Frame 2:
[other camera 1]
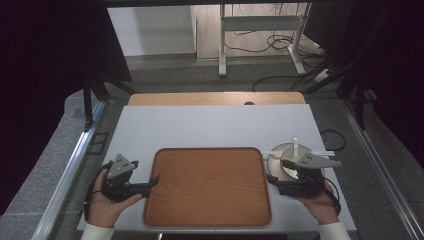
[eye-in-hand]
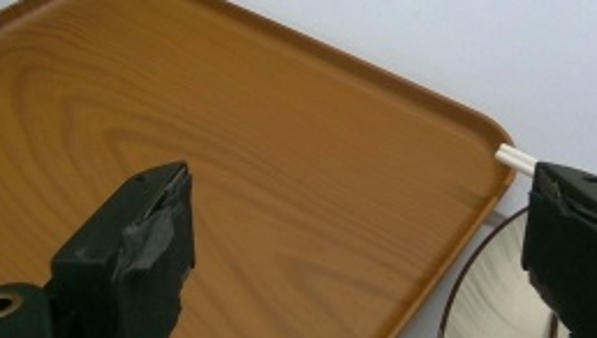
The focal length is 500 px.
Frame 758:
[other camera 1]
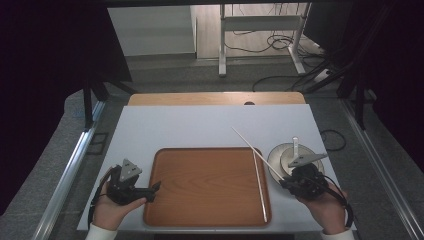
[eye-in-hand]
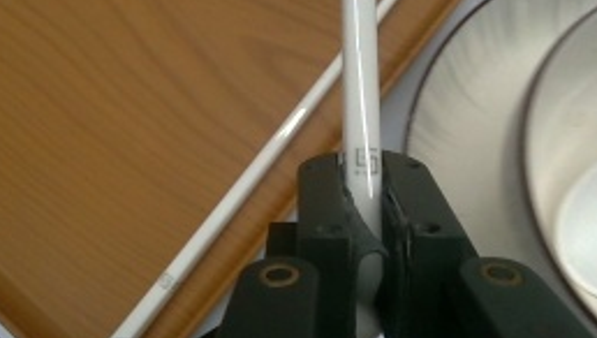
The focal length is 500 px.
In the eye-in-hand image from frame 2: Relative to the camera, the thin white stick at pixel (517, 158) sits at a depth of 24.3cm.
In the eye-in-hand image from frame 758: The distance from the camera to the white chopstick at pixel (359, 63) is 9.4cm.
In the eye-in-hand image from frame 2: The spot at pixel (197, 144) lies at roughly 28.2cm from the camera.
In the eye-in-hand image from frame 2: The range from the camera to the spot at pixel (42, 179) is 28.0cm.
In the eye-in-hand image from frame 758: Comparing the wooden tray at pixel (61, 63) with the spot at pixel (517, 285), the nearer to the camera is the spot at pixel (517, 285).
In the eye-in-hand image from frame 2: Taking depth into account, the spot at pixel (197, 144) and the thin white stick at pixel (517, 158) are 16.8cm apart.
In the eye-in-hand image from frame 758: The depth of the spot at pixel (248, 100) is 21.0cm.
